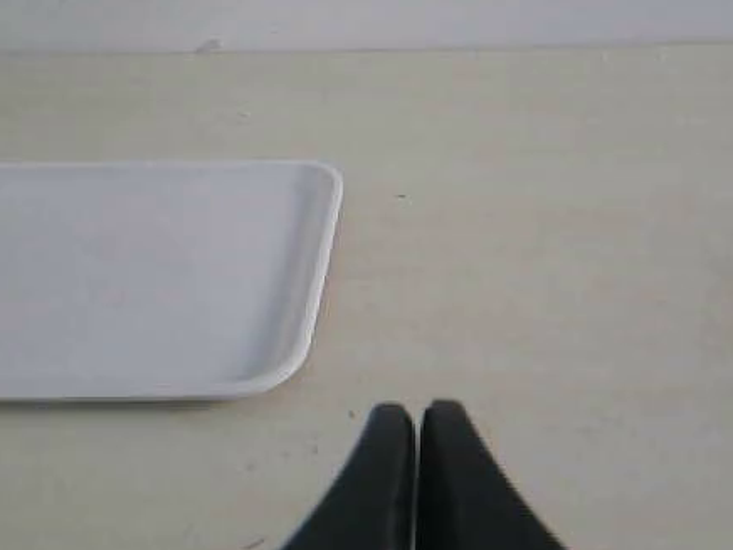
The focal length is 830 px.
Question for the scene: gripper goes 50 cm ahead in its facing direction — is the tray at (x=108, y=276) still beyond it? Answer yes or no.
No.
On which side, left or right, of the fingers is the tray at (x=108, y=276)?
For the tray at (x=108, y=276), it's left.
